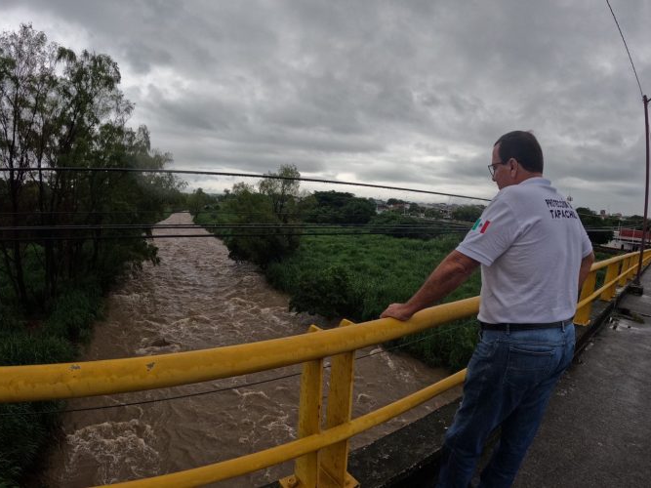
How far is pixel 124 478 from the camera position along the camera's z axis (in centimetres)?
642

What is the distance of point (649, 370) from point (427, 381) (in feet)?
22.1

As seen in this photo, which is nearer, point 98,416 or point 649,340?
point 649,340

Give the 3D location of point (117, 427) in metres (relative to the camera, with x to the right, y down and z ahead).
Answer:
(-3.98, 3.52, 7.65)

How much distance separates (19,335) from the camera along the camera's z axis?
1005cm

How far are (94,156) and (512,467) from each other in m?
14.3

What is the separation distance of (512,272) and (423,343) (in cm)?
1025

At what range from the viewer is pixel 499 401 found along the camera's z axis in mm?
1627

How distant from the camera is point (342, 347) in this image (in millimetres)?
1426

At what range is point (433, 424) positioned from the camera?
7.73 feet

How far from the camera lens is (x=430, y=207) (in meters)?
9.26

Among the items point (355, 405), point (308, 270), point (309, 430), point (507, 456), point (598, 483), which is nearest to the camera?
point (309, 430)

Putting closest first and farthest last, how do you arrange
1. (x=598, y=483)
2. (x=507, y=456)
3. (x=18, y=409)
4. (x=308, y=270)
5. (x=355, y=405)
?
(x=507, y=456), (x=598, y=483), (x=18, y=409), (x=355, y=405), (x=308, y=270)

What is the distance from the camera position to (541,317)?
5.23 ft

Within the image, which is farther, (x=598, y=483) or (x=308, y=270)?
(x=308, y=270)

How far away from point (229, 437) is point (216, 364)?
764 centimetres

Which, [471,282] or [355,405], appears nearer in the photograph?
[355,405]

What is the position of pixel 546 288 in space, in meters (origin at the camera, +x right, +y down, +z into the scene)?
(0.85, 0.17, 1.59)

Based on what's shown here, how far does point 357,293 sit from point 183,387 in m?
6.98

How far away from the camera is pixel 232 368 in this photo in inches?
46.3

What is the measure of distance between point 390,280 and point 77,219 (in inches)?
481

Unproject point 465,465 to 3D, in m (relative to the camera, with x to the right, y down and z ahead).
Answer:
(0.60, 0.96, 1.77)

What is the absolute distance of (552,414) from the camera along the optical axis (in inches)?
114
